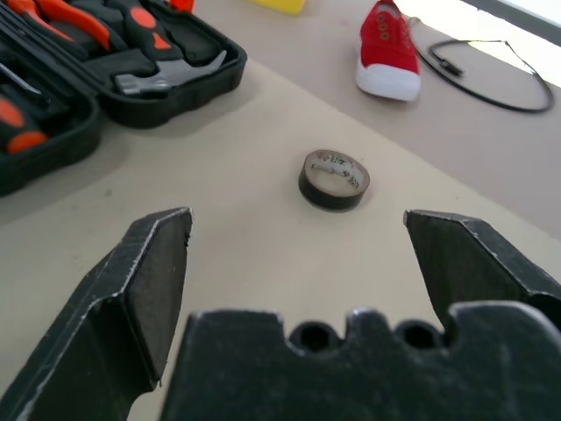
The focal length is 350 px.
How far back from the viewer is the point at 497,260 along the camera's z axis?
65mm

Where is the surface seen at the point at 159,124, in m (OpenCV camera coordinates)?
(-0.088, -0.063, 0.259)

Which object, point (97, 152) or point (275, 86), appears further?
point (275, 86)

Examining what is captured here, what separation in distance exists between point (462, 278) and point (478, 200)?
0.262 metres

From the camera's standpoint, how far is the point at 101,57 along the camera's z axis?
10.15 inches

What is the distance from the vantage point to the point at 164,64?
0.271m

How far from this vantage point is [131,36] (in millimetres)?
287

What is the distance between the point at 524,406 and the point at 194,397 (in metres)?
0.039

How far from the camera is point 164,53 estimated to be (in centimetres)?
27.8

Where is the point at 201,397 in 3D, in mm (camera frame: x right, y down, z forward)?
(-9, 23, 42)

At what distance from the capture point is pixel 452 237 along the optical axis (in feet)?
0.258

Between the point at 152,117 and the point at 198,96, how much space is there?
0.043m

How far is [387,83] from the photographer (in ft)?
1.151

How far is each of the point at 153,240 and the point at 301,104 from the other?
10.97 inches

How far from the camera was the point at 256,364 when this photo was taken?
0.046 metres

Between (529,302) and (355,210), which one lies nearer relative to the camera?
(529,302)

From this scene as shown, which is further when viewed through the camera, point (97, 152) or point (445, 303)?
point (97, 152)

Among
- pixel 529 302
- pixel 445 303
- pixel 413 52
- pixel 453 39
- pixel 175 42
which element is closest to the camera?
pixel 529 302

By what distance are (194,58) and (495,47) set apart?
0.504m

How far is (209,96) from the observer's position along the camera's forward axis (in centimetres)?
28.7

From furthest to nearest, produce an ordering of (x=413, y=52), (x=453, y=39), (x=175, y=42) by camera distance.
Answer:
(x=453, y=39) → (x=413, y=52) → (x=175, y=42)

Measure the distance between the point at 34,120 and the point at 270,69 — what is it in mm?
217

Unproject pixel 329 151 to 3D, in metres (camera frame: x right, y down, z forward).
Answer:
(0.038, -0.043, 0.262)
